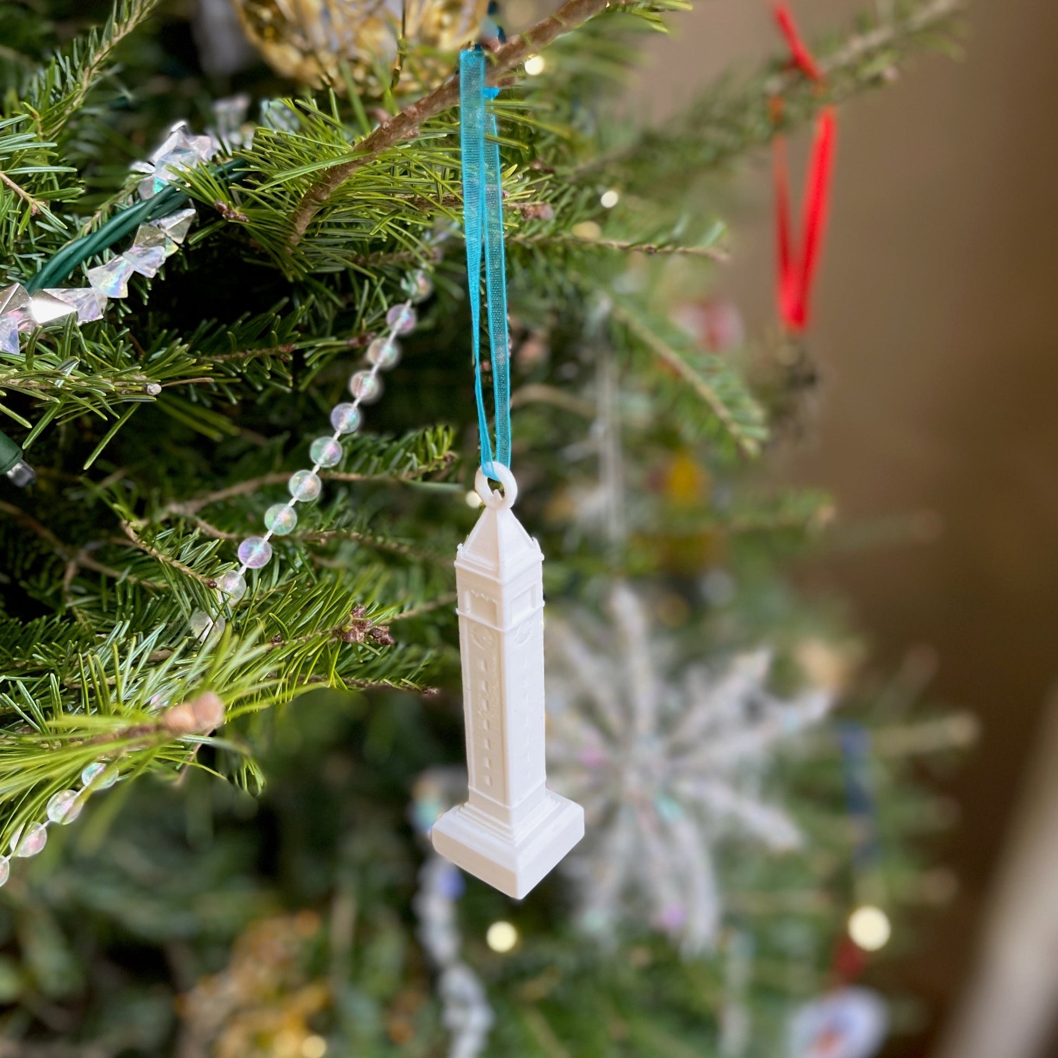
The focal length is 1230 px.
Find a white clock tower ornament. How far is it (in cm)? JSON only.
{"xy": [505, 707], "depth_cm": 23.3}
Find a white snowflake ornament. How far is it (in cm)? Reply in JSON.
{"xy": [661, 766], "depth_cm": 38.6}
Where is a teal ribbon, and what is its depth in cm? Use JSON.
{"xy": [491, 241], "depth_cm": 21.3}
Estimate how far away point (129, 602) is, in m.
0.231
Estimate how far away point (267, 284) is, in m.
0.246
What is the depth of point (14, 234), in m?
0.217
